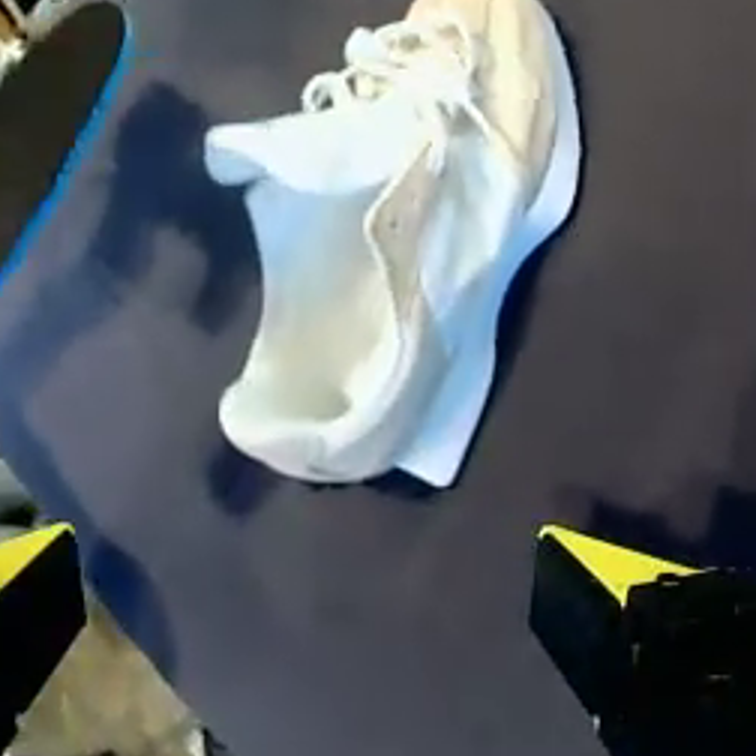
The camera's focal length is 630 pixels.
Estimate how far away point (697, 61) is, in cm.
25.9
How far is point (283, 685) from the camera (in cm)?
37.3
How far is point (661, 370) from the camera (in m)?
0.259
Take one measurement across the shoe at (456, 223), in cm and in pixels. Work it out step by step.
Actual size ≈ 15.3 cm
Edges: (257, 234), (566, 217)
Size in the image = √((566 - 257)² + (234 - 217)²) = 309 px
